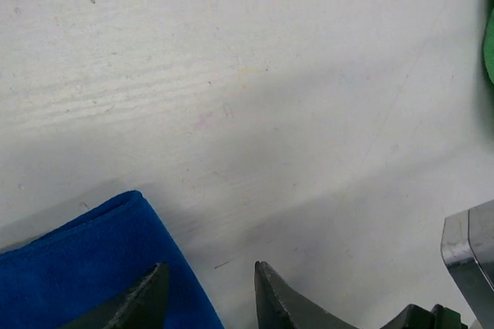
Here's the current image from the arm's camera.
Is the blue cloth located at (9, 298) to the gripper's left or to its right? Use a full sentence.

Aligning the TCP with the blue cloth located at (9, 298) requires a shift to the left.

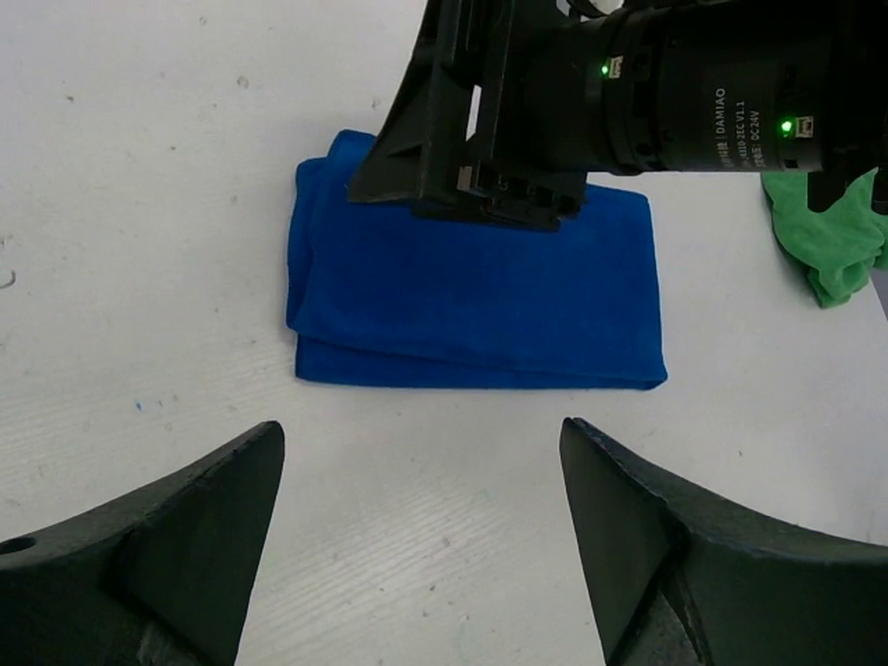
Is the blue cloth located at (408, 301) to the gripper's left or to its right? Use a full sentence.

Aligning the TCP with the blue cloth located at (408, 301) requires a shift to the left.

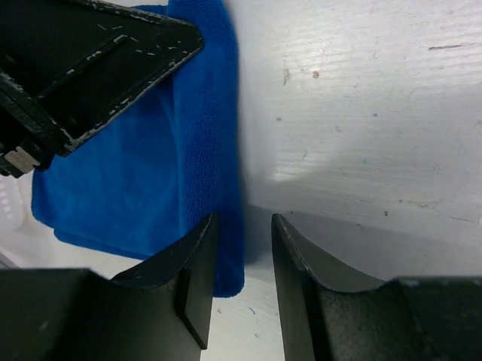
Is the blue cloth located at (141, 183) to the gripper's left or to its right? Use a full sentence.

Aligning the TCP with the blue cloth located at (141, 183) requires a shift to the left.

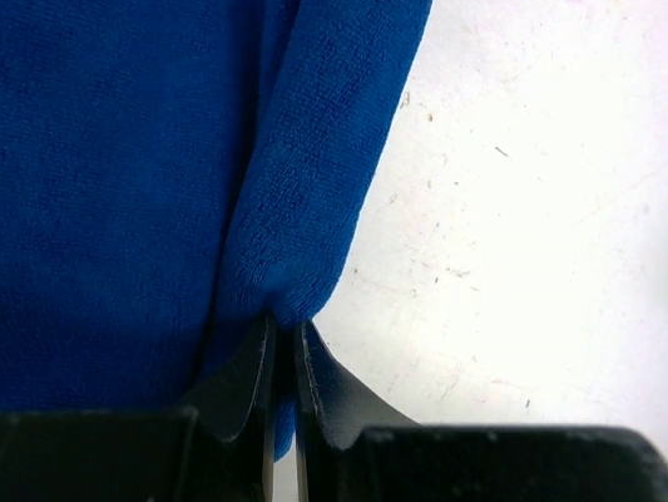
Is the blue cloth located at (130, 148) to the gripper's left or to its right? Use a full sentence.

Aligning the TCP with the blue cloth located at (130, 148) requires a shift to the left.

